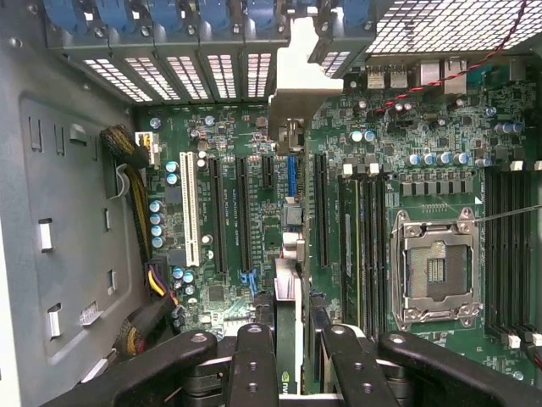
(1) For this image, is the spot at (201, 383) less than 5 cm away from the camera? Return JSON.
Solution: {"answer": false}
(2) Less than 20 cm from the camera: is that where the spot at (235, 113) is? Return JSON.
Solution: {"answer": false}
(3) What's the distance to the spot at (202, 103) from the camera position in cm? Return JSON.
Solution: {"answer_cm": 25.5}
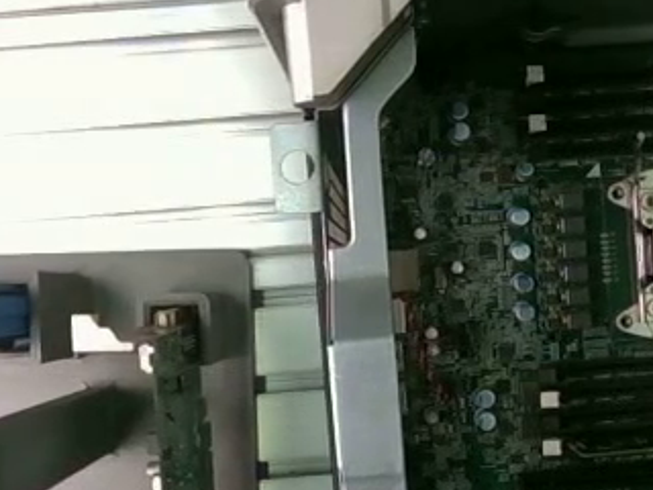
(4) For this image, is the spot at (533, 468) less than 20 cm away from the camera? Return JSON.
Solution: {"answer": false}
(5) Less than 12 cm from the camera: is that where the spot at (343, 258) is? Return JSON.
Solution: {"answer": false}
(6) What's the distance to the spot at (117, 237) from the camera position in cm? Return JSON.
Solution: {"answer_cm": 38.1}
